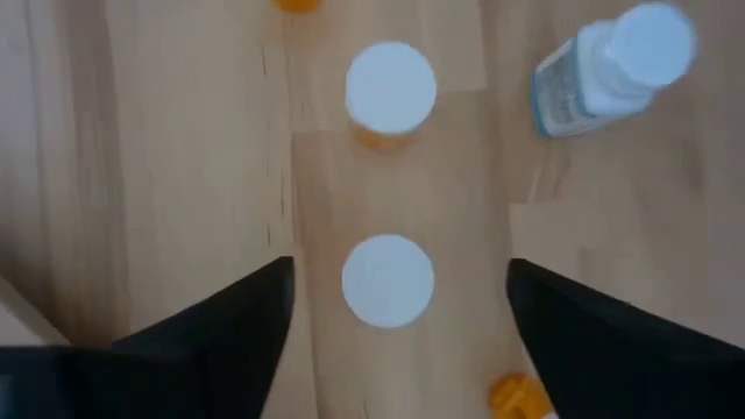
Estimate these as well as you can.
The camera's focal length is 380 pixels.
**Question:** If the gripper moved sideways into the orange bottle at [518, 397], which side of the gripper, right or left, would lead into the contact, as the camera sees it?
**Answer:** Right

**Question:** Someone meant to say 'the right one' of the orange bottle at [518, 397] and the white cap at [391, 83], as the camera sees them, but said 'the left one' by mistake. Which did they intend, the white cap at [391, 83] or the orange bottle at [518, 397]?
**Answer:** The orange bottle

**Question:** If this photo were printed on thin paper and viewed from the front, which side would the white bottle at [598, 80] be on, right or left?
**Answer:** Right

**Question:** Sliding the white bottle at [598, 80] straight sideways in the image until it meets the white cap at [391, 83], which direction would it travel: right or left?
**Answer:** Left

